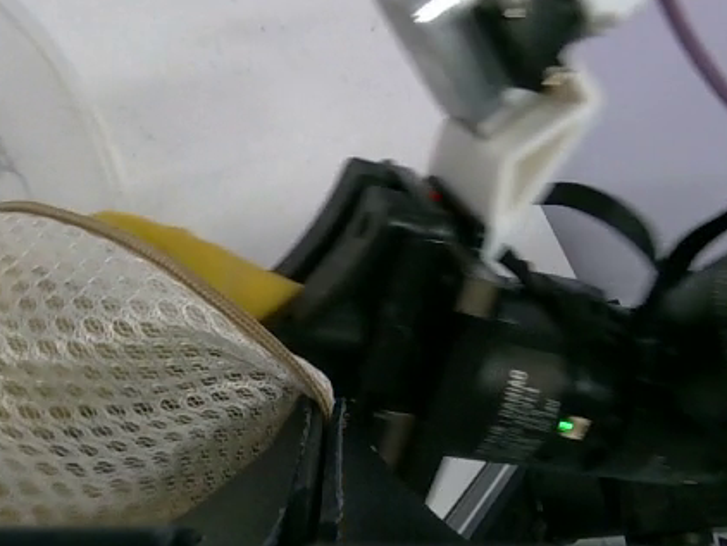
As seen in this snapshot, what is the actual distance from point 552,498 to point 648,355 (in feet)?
1.056

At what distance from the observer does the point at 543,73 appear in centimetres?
16.3

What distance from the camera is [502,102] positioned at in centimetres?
16.8

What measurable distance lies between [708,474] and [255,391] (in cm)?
15.8

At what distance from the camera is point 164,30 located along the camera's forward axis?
1.352 feet

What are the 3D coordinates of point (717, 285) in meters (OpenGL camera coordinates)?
(0.092, -0.003, -0.175)

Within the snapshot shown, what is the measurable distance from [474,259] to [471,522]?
33.0 centimetres

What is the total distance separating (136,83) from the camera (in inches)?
15.09

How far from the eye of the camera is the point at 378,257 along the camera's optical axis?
16.6 cm

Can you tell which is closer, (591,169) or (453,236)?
(453,236)

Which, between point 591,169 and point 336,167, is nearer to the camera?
point 336,167

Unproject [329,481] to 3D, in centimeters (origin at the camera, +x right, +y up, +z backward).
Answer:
(-0.5, -3.0, -9.4)

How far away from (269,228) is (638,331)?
0.259 meters

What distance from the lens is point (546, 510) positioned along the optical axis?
481mm

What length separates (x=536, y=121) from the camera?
0.551 ft

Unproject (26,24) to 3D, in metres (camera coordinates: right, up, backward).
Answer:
(-0.170, 0.125, -0.348)

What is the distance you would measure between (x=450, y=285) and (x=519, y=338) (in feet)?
0.097

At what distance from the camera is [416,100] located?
58.3 centimetres

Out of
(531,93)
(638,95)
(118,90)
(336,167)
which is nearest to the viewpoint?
(531,93)

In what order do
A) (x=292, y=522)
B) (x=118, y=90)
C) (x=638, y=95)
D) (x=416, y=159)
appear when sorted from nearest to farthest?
1. (x=292, y=522)
2. (x=118, y=90)
3. (x=416, y=159)
4. (x=638, y=95)

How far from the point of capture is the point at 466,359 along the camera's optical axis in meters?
0.171

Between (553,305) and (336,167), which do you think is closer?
(553,305)

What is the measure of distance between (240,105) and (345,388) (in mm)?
300
